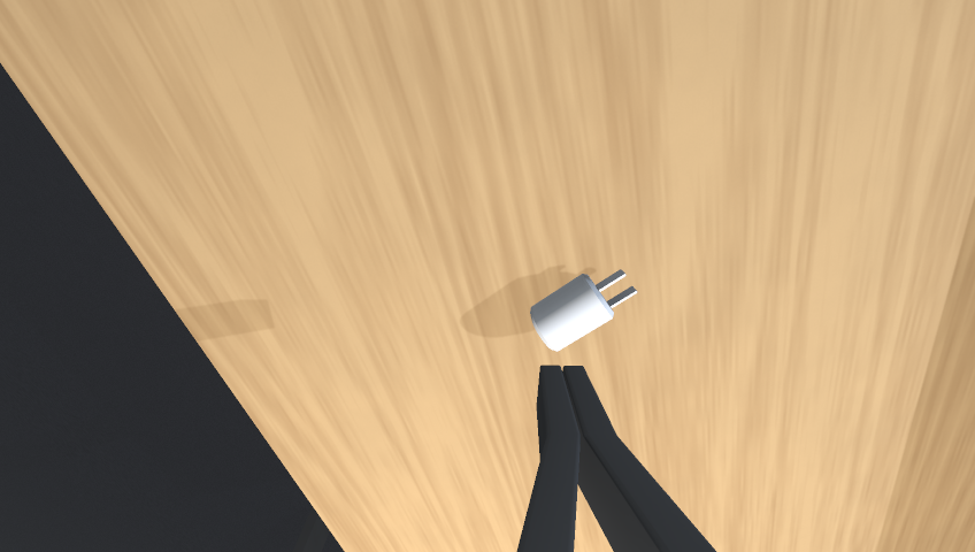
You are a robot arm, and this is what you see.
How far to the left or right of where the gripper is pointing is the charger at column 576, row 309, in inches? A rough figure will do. 1in right
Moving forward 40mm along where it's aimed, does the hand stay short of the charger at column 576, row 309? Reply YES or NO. YES
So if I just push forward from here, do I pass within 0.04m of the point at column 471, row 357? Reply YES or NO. NO
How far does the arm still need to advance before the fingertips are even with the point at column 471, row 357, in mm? approximately 103mm
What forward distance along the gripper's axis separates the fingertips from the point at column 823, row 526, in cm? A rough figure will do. approximately 10cm
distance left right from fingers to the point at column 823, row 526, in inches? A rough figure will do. 11in right
